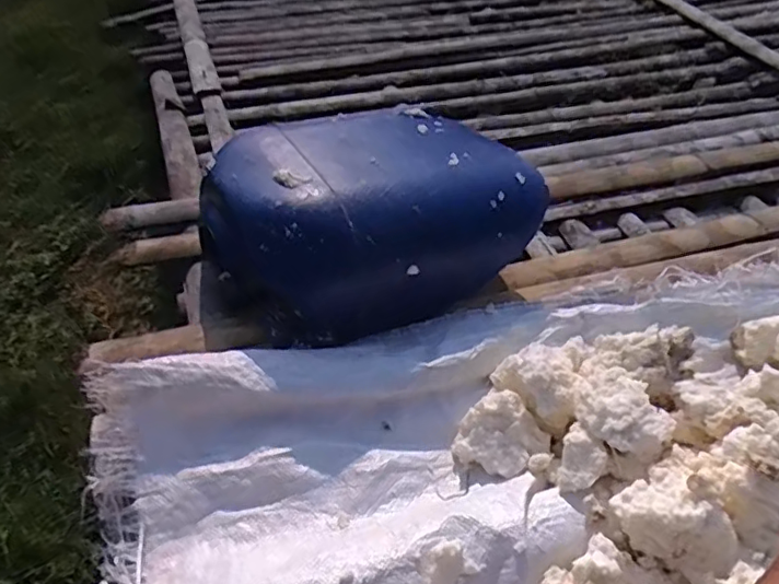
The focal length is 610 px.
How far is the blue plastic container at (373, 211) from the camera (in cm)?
67.8
